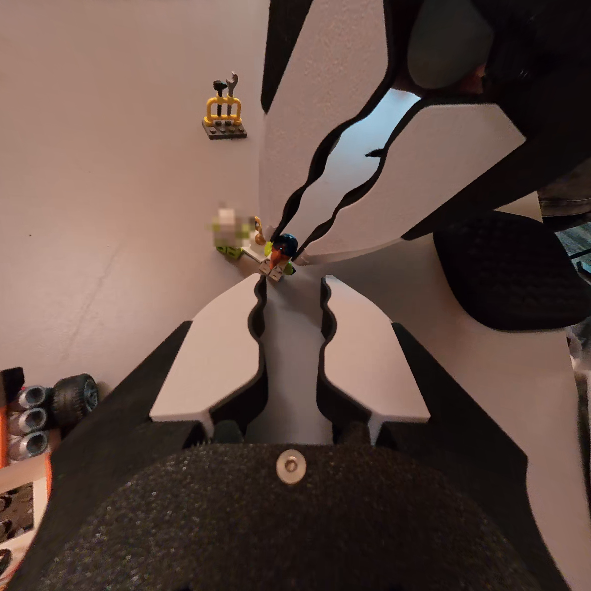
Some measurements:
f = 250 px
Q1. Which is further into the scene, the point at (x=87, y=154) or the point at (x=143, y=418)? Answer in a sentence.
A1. The point at (x=87, y=154) is deeper.

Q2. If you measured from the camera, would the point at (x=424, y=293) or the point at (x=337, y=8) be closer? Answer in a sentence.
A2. The nearer one is the point at (x=337, y=8).

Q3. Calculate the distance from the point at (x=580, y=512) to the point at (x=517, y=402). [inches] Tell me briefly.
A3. Close to 3.1 inches.

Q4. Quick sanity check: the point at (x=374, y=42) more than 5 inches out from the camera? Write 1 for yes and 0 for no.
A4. 0

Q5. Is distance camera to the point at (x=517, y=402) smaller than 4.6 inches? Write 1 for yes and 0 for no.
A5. 0

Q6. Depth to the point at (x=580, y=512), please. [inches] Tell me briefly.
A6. Roughly 7.0 inches.

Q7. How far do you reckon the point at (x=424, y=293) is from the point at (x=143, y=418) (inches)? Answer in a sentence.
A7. I'd say 8.3 inches.

